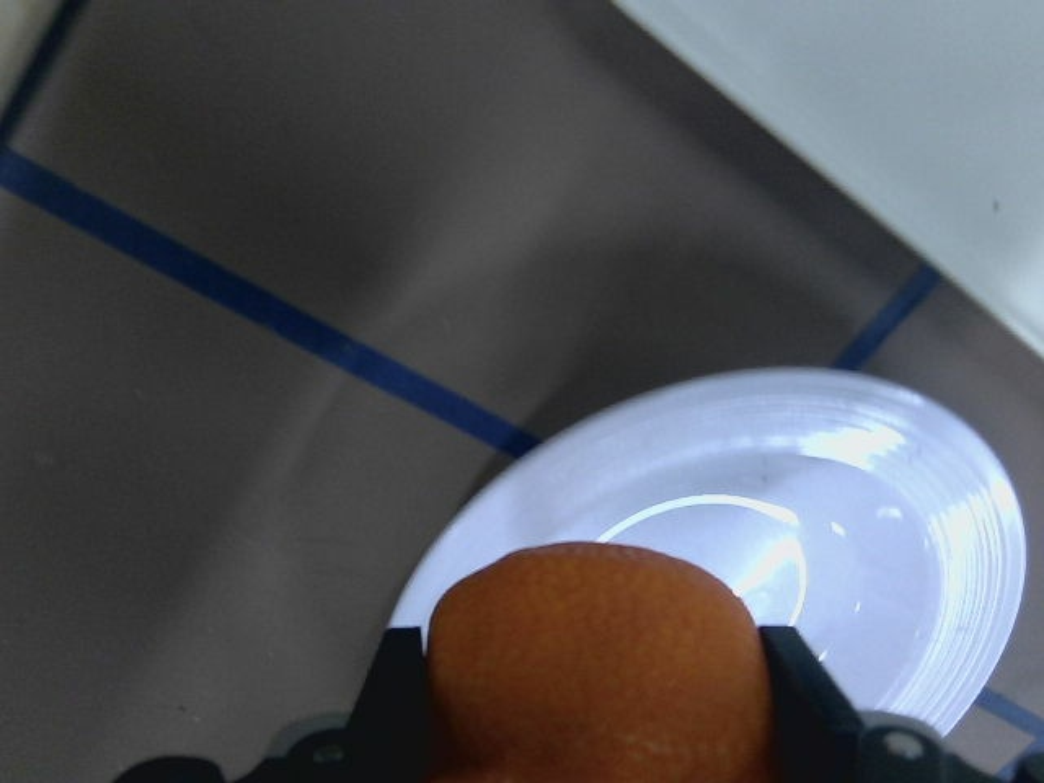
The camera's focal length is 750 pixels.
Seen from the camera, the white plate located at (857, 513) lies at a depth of 0.251 meters.
